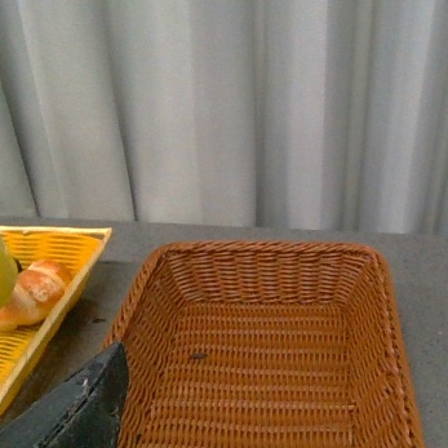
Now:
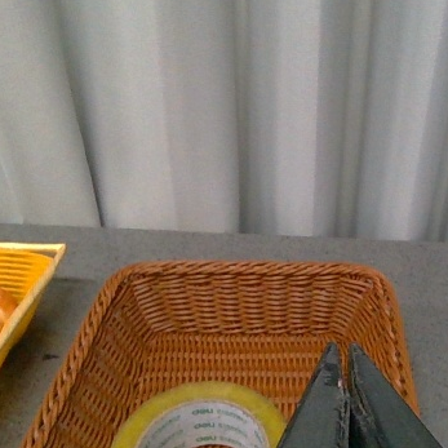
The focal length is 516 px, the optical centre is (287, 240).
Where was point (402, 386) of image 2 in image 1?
[391, 332]
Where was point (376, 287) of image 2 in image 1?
[372, 261]
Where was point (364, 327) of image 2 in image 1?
[362, 294]
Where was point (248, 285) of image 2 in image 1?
[265, 261]
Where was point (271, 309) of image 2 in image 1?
[285, 281]
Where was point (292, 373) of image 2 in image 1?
[302, 332]
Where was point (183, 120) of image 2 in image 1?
[210, 127]
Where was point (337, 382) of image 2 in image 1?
on the gripper
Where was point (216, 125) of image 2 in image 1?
[237, 131]
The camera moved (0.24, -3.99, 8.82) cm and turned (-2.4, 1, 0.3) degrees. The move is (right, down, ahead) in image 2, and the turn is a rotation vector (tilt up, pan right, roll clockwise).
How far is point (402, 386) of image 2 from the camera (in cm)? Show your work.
Same point in image 1: (391, 332)
Lens distortion: small
With the camera's turn undone = (391, 332) rotated by (2.4, -1, -0.3) degrees = (381, 309)
Shift in y = 309 − 386 = -77 px
Pixels from centre = 309 − 240 = 69 px
Depth = (focal length × move down − pixels from centre × move ahead) / shift = (516 × (-3.99) − 69 × 8.82) / (-77) = (-2058.84 − 608.58) / (-77) = -2667.42 / (-77) = 34.6 cm
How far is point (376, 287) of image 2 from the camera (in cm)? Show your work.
Same point in image 1: (372, 261)
Lens distortion: small
With the camera's turn undone = (372, 261) rotated by (2.4, -1, -0.3) degrees = (363, 239)
Shift in y = 239 − 287 = -48 px
Pixels from centre = 239 − 240 = -1 px
Depth = (focal length × move down − pixels from centre × move ahead) / shift = (516 × (-3.99) − (-1) × 8.82) / (-48) = (-2058.84 − (-8.82)) / (-48) = -2050.02 / (-48) = 42.7 cm
